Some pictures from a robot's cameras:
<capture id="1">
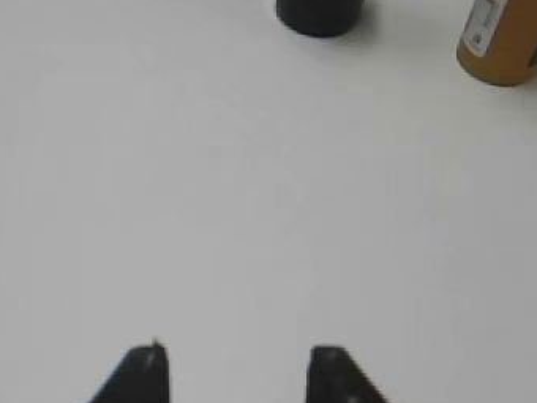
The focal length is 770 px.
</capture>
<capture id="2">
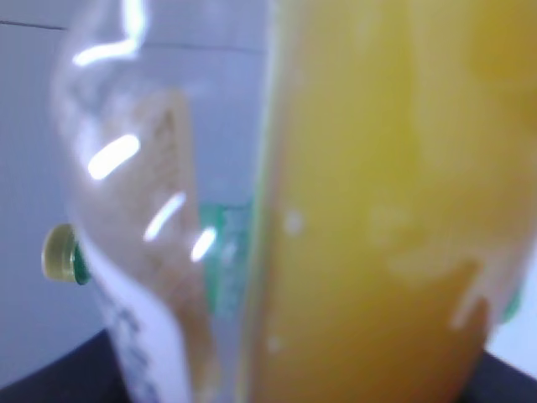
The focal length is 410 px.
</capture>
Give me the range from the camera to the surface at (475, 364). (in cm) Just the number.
7.3

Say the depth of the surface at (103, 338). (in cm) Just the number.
8.1

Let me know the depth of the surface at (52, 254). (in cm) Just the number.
20.5

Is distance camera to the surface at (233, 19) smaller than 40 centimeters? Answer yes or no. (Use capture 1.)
no

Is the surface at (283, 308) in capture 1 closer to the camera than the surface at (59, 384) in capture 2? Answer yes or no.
no

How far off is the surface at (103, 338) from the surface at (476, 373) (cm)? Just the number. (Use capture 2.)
6.8

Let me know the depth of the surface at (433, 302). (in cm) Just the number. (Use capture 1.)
41.0

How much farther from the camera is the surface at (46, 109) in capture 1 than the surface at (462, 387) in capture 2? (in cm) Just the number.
41.4

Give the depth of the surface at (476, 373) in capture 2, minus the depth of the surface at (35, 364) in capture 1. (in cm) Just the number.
-30.0

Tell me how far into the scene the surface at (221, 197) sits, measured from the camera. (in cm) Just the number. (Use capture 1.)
44.5

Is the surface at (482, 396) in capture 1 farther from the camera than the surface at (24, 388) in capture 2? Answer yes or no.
yes

